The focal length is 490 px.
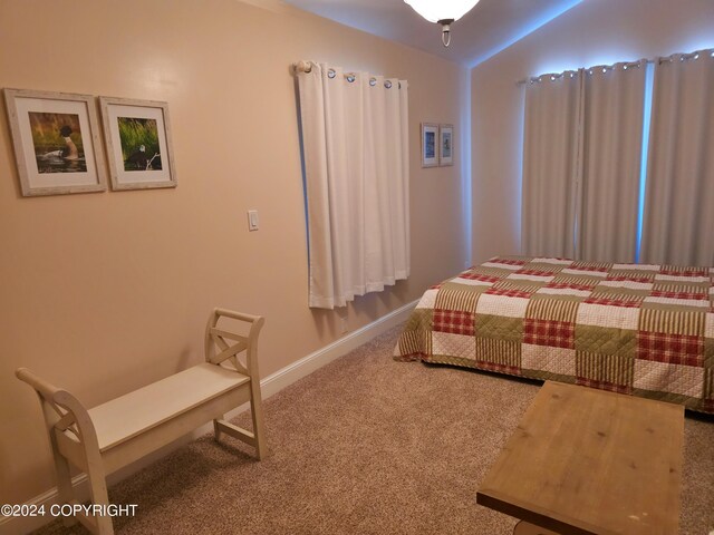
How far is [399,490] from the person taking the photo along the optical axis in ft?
6.66

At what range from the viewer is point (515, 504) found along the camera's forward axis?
126 centimetres

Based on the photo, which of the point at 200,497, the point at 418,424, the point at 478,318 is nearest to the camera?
the point at 200,497

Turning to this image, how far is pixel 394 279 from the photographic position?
151 inches

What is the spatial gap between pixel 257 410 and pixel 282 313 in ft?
2.97

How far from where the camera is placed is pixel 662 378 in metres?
2.51

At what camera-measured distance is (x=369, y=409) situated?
107 inches

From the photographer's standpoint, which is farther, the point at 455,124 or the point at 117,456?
the point at 455,124

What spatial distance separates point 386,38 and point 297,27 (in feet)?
3.31

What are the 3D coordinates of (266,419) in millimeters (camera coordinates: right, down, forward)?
(-498, 834, 2684)

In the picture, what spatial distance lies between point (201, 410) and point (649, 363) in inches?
87.6

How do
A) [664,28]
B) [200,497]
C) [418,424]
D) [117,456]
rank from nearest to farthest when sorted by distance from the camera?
[117,456] → [200,497] → [418,424] → [664,28]

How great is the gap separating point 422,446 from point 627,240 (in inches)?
122

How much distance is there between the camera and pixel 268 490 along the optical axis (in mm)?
2074

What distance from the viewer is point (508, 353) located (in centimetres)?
296

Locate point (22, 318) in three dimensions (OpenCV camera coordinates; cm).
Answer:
(-127, 19, 187)

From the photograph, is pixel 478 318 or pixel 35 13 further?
pixel 478 318

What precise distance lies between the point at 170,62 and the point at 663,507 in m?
2.51

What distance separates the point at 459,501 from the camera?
1.95 m

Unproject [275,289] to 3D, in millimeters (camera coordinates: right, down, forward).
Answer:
(-500, 133, 2986)

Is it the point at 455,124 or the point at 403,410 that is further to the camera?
the point at 455,124

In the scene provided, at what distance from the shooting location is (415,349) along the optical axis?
3346 mm

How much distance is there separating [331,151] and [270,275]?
0.88 metres
